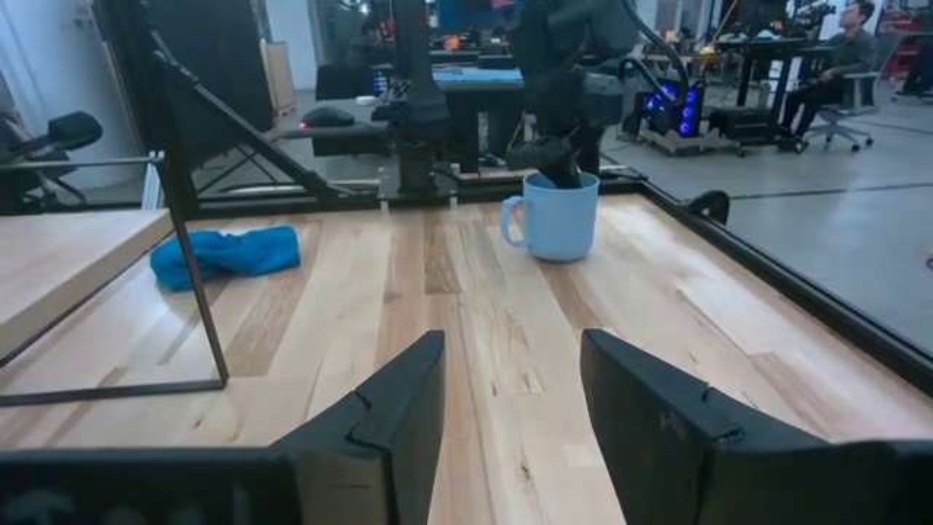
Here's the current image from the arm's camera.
[request] Work out how far the gripper fingertips are from the mug located at (559, 228). Tell me briefly.
[reply] Right now, the mug located at (559, 228) is 0.435 meters from the gripper tips.
